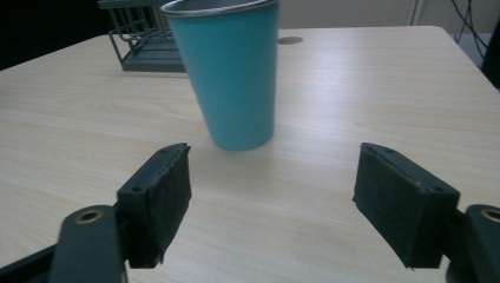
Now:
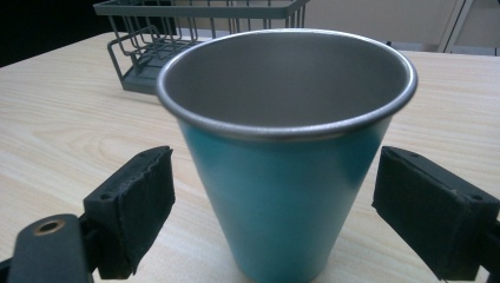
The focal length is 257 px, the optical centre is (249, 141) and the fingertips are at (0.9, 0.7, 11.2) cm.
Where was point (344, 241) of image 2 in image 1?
[284, 128]
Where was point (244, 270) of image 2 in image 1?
[219, 143]
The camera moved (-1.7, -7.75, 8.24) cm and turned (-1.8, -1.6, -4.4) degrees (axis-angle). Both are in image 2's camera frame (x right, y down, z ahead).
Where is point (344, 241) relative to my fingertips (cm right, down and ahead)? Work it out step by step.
In image 1: (284, 128)
Lens distortion: small
Corrected for the turn = (284, 128) rotated by (1.8, 1.6, 4.4) degrees = (293, 123)
Parallax in y = 123 - 241 = -118 px
Pixels from centre = 123 - 141 = -18 px
Depth = (focal length * move down - pixels from centre * move ahead) / parallax = (257 * (-7.75) - (-18) * 8.24) / (-118) = (-1991.75 - (-148.32)) / (-118) = -1843.43 / (-118) = 15.6 cm
Right of the camera = (x - centre x) * depth / focal length = (344 - 249) * 15.6 / 257 = 5.8 cm
Down from the camera = (y - centre y) * depth / focal length = (241 - 141) * 15.6 / 257 = 6.1 cm
From the fingertips = (right, down, depth) - fingertips = (5.8, 6.1, 15.6) - (0.9, 0.7, 11.2) = (4.9, 5.4, 4.4) cm
Would the fingertips close on that exact spot? no
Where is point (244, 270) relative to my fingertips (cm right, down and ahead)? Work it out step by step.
In image 1: (219, 143)
Lens distortion: small
Corrected for the turn = (219, 143) rotated by (1.8, 1.6, 4.4) degrees = (226, 133)
Parallax in y = 133 - 270 = -137 px
Pixels from centre = 133 - 141 = -8 px
Depth = (focal length * move down - pixels from centre * move ahead) / parallax = (257 * (-7.75) - (-8) * 8.24) / (-137) = (-1991.75 - (-65.92)) / (-137) = -1925.83 / (-137) = 14.1 cm
Right of the camera = (x - centre x) * depth / focal length = (244 - 249) * 14.1 / 257 = -0.3 cm
Down from the camera = (y - centre y) * depth / focal length = (270 - 141) * 14.1 / 257 = 7.1 cm
From the fingertips = (right, down, depth) - fingertips = (-0.3, 7.1, 14.1) - (0.9, 0.7, 11.2) = (-1.2, 6.4, 2.9) cm
Would the fingertips close on that exact spot? no
